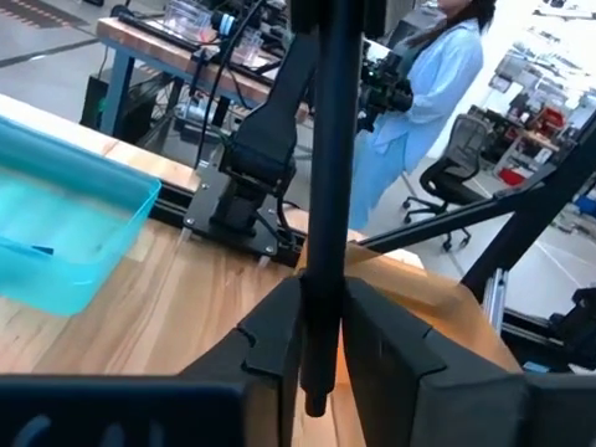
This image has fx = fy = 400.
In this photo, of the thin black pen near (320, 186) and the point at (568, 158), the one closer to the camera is the thin black pen near (320, 186).
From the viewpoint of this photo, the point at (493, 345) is 0.49 metres away.
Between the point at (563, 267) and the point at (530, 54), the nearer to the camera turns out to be the point at (563, 267).
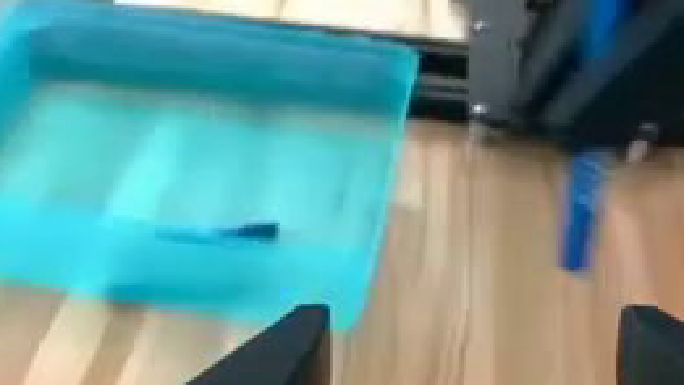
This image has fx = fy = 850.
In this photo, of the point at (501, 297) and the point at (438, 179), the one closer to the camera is the point at (501, 297).
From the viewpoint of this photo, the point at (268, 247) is 0.41 metres away.
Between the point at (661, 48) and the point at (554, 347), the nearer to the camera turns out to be the point at (661, 48).
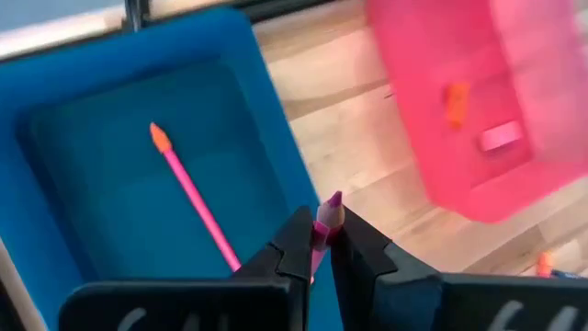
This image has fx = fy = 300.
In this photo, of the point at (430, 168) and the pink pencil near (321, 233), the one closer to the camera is the pink pencil near (321, 233).
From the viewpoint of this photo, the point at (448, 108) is 0.32 metres away.
